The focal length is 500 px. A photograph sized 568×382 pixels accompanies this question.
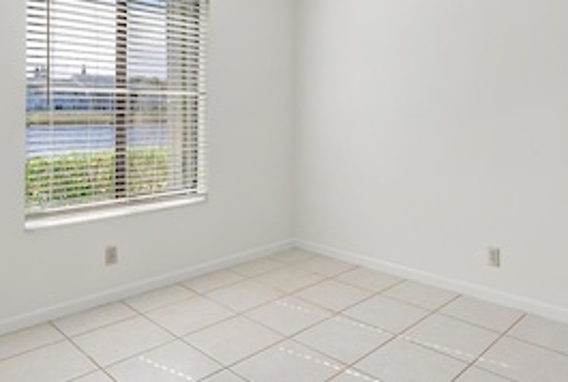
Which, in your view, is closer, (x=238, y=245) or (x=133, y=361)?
(x=133, y=361)

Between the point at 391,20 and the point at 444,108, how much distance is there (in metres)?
0.83

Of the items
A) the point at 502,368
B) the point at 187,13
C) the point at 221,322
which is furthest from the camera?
the point at 187,13

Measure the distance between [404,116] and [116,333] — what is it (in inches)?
94.7

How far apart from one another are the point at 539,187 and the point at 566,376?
1096 millimetres

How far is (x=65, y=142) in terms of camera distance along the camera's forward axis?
3.22m

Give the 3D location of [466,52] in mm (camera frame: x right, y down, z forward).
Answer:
(1270, -976, 3267)

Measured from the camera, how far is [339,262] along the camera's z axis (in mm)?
4270

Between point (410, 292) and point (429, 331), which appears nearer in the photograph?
point (429, 331)

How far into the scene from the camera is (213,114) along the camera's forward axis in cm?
391

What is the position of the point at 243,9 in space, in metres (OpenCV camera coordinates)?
(-0.33, -1.54, 3.97)

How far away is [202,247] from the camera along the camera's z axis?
158 inches

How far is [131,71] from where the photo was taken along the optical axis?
11.4ft

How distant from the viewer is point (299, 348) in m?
2.82

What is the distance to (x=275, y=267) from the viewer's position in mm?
4186

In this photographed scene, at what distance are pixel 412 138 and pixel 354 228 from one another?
3.07 feet

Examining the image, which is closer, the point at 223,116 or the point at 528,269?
the point at 528,269

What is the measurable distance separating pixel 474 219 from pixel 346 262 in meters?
1.21

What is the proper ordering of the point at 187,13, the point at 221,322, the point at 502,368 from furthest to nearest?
1. the point at 187,13
2. the point at 221,322
3. the point at 502,368

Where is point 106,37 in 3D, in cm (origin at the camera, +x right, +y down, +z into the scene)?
(-119, -106, 329)

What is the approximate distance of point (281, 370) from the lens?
261cm

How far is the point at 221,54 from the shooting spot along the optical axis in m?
3.89

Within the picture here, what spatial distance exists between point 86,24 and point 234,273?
2.13m
